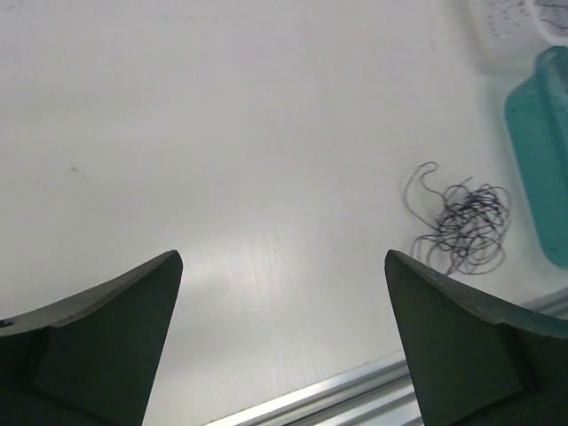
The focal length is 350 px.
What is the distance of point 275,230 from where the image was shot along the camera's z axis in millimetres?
402

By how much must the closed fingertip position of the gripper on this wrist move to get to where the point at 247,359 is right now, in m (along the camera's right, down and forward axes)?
(-0.029, 0.129, 0.219)

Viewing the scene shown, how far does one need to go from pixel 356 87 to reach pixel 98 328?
1.538 feet

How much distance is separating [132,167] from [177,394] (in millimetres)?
235

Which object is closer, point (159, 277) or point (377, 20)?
point (159, 277)

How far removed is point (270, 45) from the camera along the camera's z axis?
0.44m

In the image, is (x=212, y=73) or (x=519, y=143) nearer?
(x=212, y=73)

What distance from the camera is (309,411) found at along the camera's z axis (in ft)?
1.25

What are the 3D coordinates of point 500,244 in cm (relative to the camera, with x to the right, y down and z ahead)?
(34.0, 3.4, 51.1)

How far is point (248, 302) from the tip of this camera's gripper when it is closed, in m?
0.24

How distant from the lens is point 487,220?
1.668 ft

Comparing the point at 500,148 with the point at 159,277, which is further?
the point at 500,148

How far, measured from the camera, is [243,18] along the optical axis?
0.44 m

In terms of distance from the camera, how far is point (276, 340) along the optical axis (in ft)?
1.25

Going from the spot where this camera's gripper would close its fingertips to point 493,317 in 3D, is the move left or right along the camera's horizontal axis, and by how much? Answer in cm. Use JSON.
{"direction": "right", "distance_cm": 5.0}

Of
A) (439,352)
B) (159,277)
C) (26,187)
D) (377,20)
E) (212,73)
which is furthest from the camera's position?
(377,20)

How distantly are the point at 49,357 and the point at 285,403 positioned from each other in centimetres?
35.4

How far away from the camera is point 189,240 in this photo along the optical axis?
0.37 meters

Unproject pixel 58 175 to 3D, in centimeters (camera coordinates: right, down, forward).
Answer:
(-21.5, -4.6, 34.4)

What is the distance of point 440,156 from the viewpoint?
502mm

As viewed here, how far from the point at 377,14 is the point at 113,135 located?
16.45 inches

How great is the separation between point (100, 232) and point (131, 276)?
0.874 feet

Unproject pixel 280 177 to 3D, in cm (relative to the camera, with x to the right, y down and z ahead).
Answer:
(0.6, -5.2, 41.6)

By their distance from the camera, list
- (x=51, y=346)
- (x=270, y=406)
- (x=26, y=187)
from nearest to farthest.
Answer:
(x=51, y=346) < (x=26, y=187) < (x=270, y=406)

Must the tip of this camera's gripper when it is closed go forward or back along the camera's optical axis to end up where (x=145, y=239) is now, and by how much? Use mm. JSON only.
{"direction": "forward", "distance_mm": 209}

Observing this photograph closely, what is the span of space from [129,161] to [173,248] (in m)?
0.10

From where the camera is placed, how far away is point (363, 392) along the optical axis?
1.322 feet
